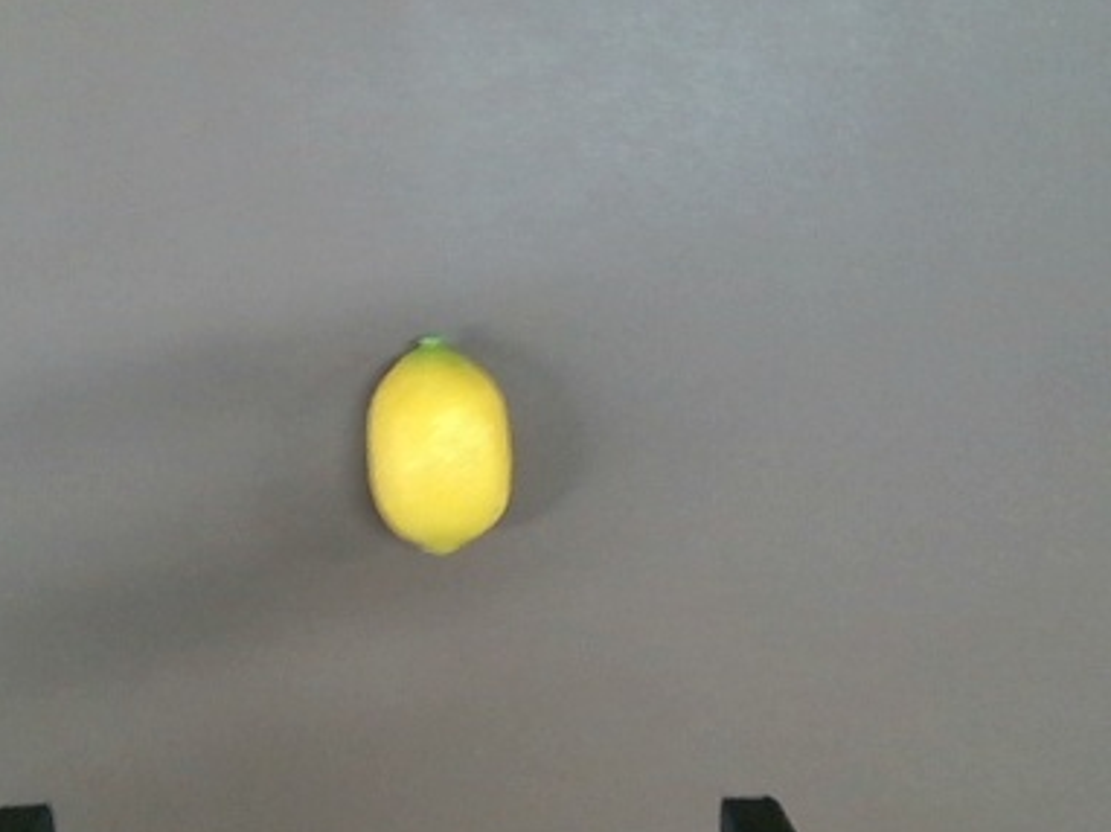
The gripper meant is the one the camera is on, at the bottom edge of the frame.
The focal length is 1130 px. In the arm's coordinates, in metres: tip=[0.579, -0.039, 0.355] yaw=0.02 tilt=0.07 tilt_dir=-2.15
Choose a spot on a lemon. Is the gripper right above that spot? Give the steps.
Lemon: at (437, 408)
Spot straight below the gripper: (461, 423)
Error right in the image ≈ -0.010 m
Error up in the image ≈ 0.006 m
Image right, in the arm's axes = (cos(yaw), sin(yaw)) = (cos(0.02), sin(0.02)) = (1.000, 0.020)
Image up, in the arm's axes = (-sin(yaw), cos(yaw)) = (-0.020, 1.000)
Move = error right × image right + error up × image up = -0.010 × (1.000, 0.020) + 0.006 × (-0.020, 1.000) = (-0.010, 0.006) m
New position = tip + move = (0.579, -0.039) + (-0.010, 0.006) = (0.569, -0.033) m
Length of the move = √((-0.010)² + 0.006²) = 0.012 m
Lined up (within 0.02 m)? 0.012 < 0.02, so yes
